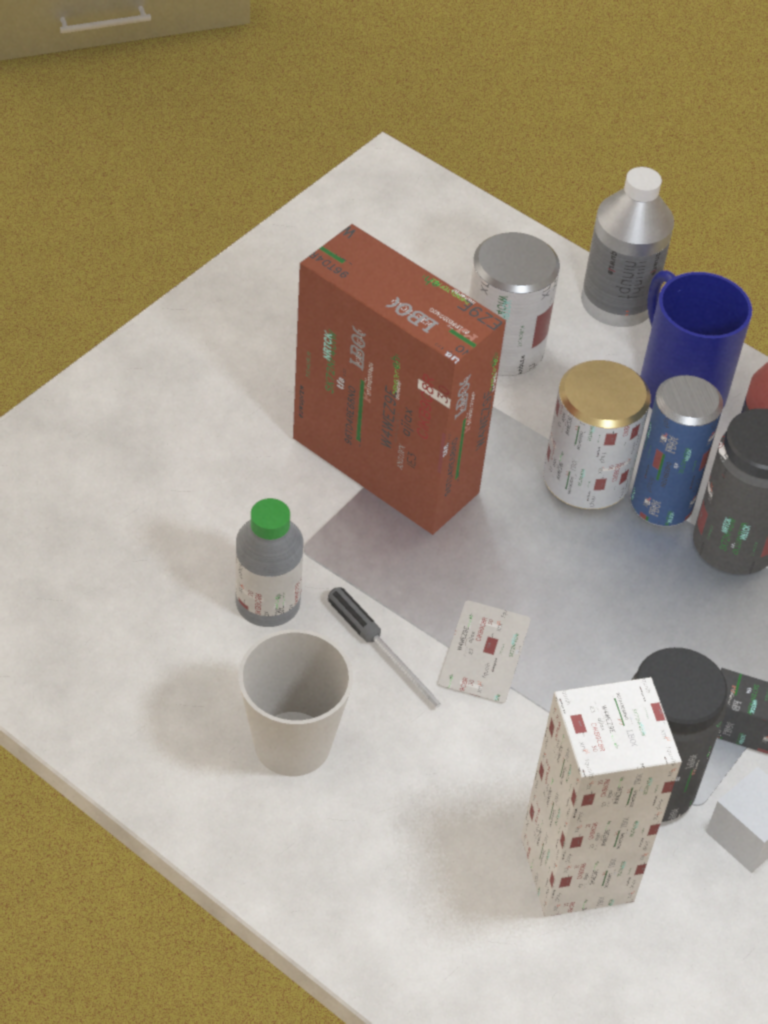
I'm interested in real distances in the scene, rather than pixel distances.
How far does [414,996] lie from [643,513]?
47.0 cm

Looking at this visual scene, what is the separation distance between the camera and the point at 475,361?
147.1 cm

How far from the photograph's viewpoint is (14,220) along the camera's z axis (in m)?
3.146

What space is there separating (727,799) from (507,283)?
1.583 ft

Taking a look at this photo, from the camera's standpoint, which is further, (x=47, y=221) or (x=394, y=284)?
(x=47, y=221)

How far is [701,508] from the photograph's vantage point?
1.580 meters

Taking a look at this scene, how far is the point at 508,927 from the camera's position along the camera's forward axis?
1384 mm

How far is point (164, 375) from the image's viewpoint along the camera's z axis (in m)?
1.699

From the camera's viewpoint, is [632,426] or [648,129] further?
[648,129]

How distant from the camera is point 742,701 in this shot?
1.464 metres

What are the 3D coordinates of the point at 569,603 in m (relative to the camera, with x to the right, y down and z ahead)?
(0.149, 0.073, 1.566)

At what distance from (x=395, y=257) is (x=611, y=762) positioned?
46.1 centimetres

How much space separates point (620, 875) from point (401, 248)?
691 mm

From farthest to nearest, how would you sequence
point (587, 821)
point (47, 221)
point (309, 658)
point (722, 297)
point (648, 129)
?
point (648, 129) > point (47, 221) > point (722, 297) > point (309, 658) > point (587, 821)

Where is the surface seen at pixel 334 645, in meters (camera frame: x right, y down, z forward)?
(-0.036, 0.097, 1.419)

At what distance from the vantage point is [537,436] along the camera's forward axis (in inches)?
66.03

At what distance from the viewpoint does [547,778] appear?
1331 millimetres
